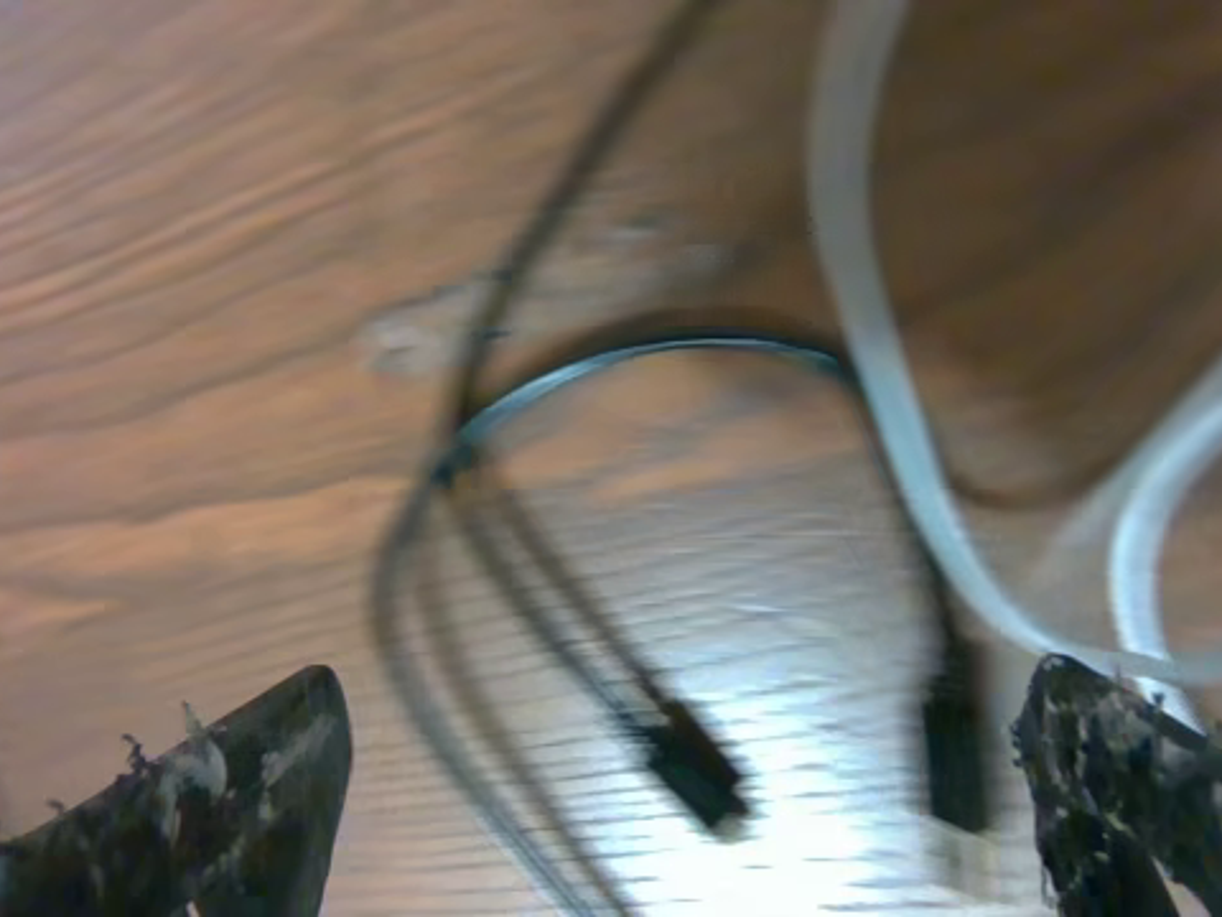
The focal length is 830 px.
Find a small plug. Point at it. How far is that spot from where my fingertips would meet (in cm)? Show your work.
Where the fingertips would meet: pixel (665, 758), depth: about 9.5 cm
Small plug: pixel (688, 762), depth: about 17.0 cm
Ahead = object depth - fingertip depth = 17.0 - 9.5 = 7.5 cm
Right of the fingertips: about 0.5 cm
Down from the fingertips: about 2.9 cm
Straight-line distance = sqrt(ahead^2 + right^2 + down^2) = sqrt(7.5^2 + 0.5^2 + 2.9^2) = 8.1 cm
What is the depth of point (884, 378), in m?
0.150
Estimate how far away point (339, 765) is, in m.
0.099
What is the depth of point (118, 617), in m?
0.217
